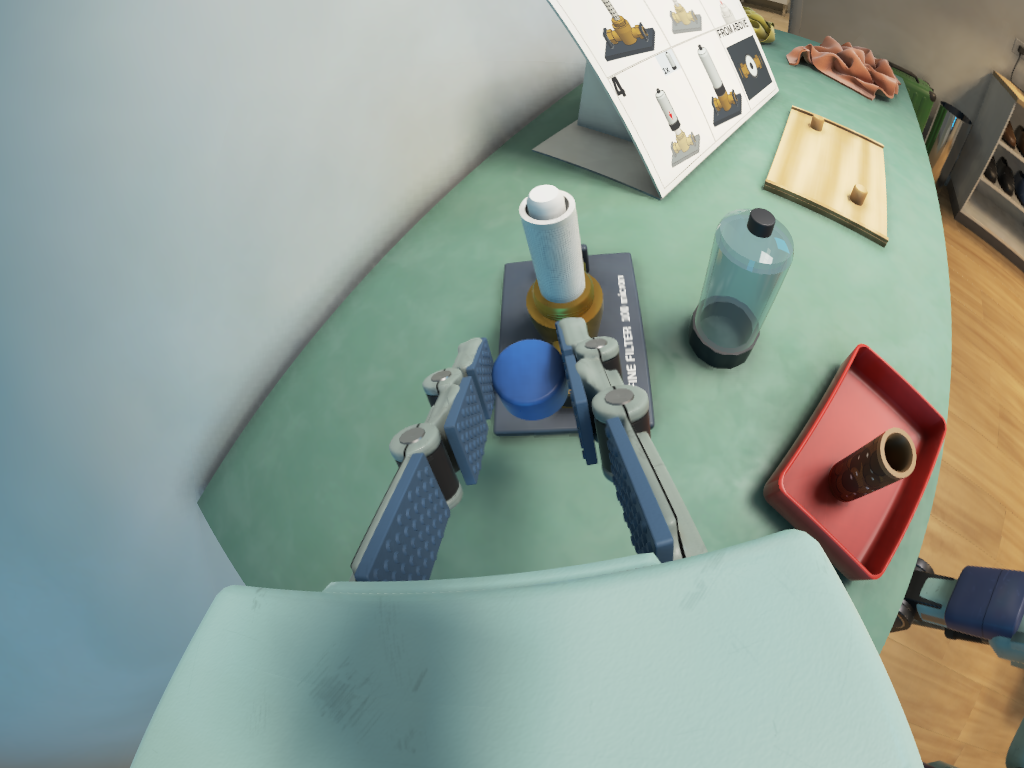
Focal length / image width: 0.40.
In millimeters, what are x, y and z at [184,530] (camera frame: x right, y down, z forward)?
(-391, 175, 360)

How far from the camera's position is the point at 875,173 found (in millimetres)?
344

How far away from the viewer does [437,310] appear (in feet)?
1.26

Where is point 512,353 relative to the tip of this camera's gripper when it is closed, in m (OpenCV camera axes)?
(-0.005, -0.009, 0.013)

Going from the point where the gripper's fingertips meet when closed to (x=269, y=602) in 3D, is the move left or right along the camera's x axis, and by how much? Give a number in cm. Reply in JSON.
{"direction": "left", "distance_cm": 4.2}

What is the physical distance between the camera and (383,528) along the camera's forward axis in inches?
3.41

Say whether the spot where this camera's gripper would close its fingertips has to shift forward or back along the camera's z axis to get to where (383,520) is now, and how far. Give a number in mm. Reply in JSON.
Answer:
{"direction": "back", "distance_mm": 81}

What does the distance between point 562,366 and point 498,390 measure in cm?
2.9

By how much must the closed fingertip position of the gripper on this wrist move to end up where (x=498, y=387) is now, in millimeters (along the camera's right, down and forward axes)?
(-11, 6, 7)

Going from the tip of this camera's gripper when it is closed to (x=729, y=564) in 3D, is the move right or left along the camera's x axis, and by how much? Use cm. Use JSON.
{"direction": "right", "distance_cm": 1.9}

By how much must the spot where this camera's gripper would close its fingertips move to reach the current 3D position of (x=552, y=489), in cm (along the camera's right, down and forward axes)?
(2.3, 8.0, 11.6)

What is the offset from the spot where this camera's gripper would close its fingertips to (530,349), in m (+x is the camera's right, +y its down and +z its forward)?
(0.003, -0.011, 0.012)

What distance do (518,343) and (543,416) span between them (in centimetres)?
3.5

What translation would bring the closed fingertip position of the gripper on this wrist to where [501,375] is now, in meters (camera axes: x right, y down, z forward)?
(-0.010, 0.001, 0.009)

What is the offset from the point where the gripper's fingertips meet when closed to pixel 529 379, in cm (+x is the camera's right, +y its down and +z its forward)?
(0.2, 0.3, 0.5)

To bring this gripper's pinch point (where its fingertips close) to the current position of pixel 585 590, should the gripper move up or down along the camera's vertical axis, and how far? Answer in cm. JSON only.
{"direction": "down", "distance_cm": 2.8}

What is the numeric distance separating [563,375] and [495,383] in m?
0.03

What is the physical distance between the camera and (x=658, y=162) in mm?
370

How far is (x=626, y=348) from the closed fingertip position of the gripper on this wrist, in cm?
16.6

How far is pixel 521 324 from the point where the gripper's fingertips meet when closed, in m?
0.18
